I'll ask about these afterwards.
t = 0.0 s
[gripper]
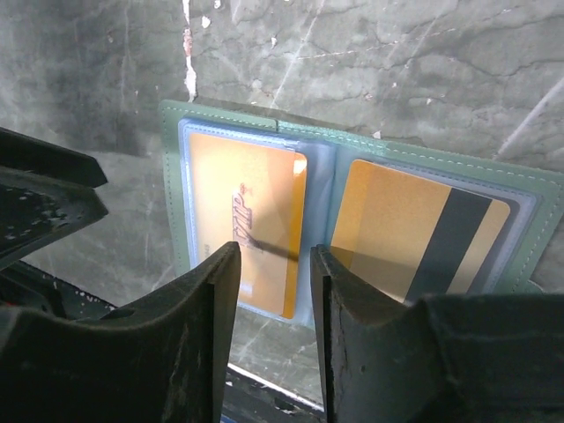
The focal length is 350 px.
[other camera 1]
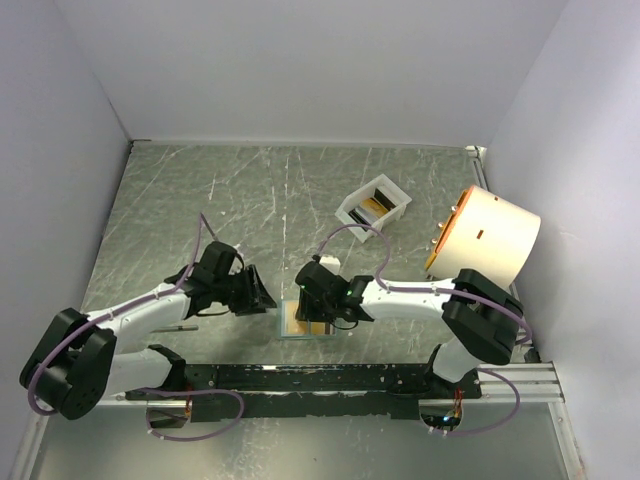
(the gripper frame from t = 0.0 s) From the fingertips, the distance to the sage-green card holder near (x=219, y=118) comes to 6 cm.
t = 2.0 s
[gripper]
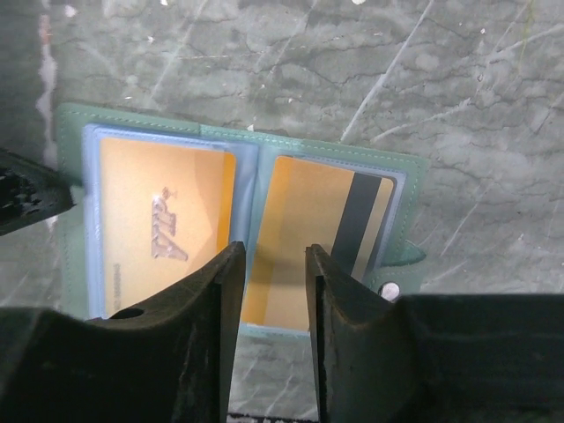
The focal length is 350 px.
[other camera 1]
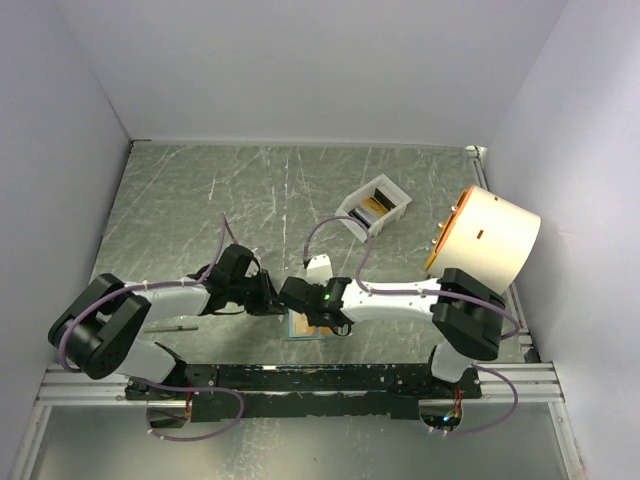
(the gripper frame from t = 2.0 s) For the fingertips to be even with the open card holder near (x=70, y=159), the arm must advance 3 cm.
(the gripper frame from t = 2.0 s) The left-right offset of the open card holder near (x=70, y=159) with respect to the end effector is 9 cm to the left.
